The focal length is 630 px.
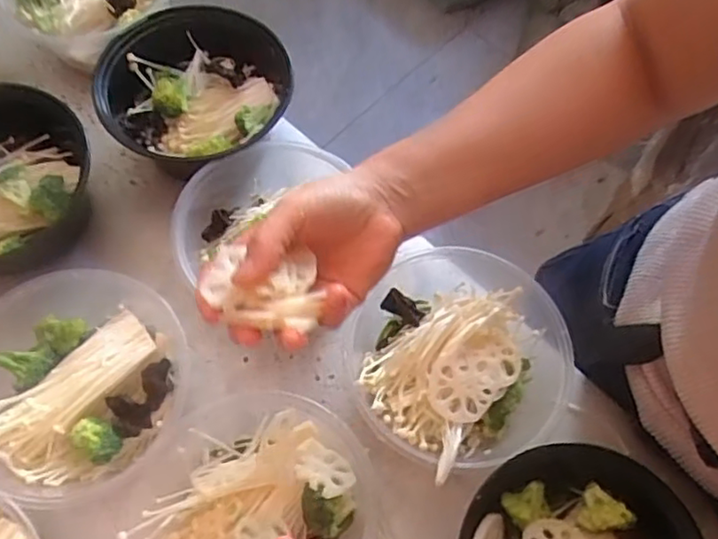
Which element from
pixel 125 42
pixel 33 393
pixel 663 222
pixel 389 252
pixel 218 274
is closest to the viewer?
pixel 218 274

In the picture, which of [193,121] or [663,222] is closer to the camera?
[663,222]

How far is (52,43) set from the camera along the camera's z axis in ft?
1.954

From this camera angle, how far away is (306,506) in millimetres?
432

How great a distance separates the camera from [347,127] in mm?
1701

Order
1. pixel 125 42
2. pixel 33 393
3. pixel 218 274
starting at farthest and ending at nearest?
pixel 125 42 > pixel 33 393 > pixel 218 274

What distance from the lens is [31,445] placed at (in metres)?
0.452

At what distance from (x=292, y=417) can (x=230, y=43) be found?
0.362 metres

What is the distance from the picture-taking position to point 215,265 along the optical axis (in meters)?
0.379

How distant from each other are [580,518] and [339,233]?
273mm

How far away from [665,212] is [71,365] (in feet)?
1.618

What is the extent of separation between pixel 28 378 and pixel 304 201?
0.264m

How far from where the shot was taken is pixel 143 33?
1.892 ft

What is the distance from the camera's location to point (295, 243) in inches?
15.33

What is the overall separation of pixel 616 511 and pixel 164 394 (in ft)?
1.111

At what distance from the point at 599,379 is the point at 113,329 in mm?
404

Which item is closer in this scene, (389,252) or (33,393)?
(389,252)

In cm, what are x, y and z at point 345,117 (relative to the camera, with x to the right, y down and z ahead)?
(-3.7, -40.9, 170.3)

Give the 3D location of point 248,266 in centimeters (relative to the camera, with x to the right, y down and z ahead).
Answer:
(-6.3, -0.2, 36.1)

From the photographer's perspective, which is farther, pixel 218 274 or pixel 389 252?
pixel 389 252

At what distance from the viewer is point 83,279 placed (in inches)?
19.23

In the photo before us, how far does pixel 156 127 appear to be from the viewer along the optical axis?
22.65 inches

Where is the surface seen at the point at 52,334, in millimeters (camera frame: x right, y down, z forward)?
(-243, 52, 502)
